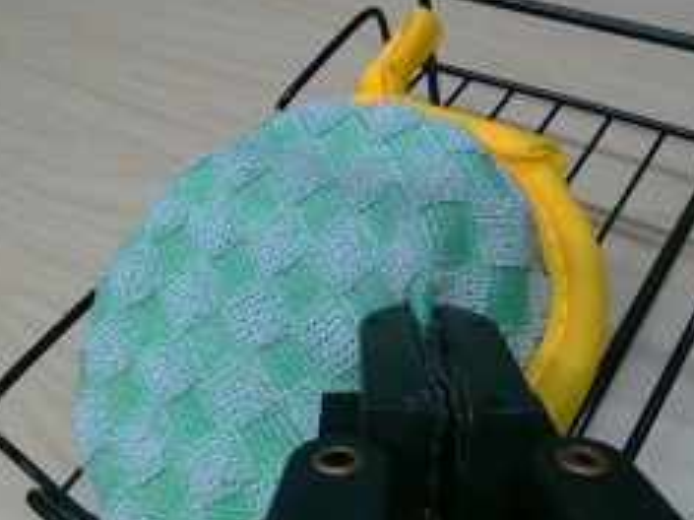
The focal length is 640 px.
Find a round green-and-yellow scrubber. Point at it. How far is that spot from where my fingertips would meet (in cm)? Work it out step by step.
Where the fingertips would meet: at (415, 356), depth ≈ 11.2 cm
Round green-and-yellow scrubber: at (382, 202), depth ≈ 12.3 cm
Forward = object depth - fingertip depth = 12.3 - 11.2 = 1.1 cm
Right of the fingertips ≈ -0.6 cm
Down from the fingertips ≈ -2.9 cm
Distance = √(forward² + right² + down²) = √(1.1² + (-0.6)² + (-2.9)²) = 3.2 cm
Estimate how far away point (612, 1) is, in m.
0.295
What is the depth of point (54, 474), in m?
0.219
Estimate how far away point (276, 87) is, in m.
0.309
